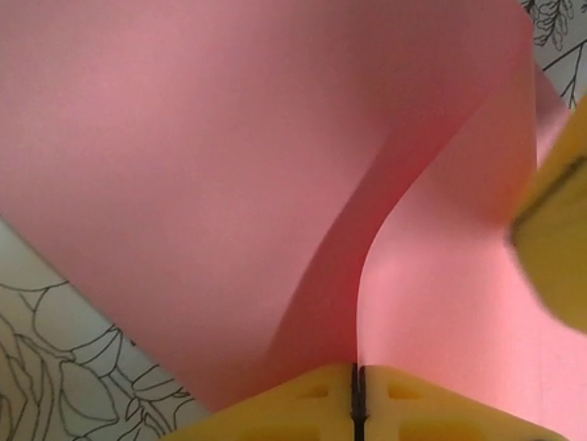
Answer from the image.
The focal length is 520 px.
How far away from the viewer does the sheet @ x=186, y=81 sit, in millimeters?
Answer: About 89 millimeters.
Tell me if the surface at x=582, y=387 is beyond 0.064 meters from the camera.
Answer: Yes
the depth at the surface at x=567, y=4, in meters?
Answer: Its depth is about 0.111 meters.
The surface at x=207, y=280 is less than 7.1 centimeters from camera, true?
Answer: No
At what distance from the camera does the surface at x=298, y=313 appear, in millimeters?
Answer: The surface at x=298, y=313 sits about 93 millimeters away.
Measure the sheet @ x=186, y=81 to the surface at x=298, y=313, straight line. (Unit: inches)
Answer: The distance is about 1.8 inches.
